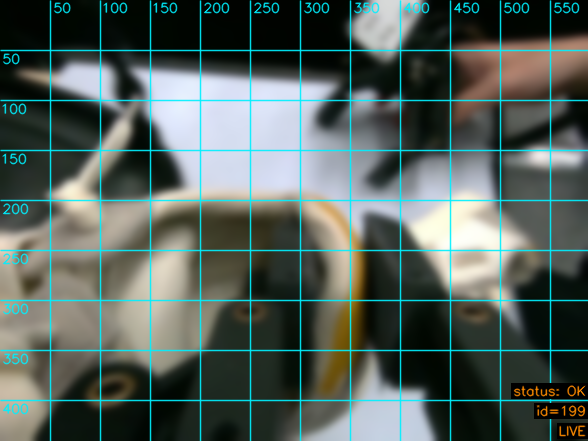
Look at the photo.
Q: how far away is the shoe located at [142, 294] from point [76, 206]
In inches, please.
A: about 1.0 inches
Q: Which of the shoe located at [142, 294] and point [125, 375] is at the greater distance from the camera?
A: the shoe located at [142, 294]
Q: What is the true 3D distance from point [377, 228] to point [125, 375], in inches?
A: about 2.4 inches
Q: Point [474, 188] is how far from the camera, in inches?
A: about 14.2 inches
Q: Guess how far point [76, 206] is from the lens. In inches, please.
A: about 3.6 inches
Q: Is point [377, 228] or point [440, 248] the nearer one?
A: point [377, 228]
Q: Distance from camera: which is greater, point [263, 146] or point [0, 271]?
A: point [263, 146]
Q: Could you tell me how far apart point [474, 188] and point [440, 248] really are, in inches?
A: about 6.0 inches
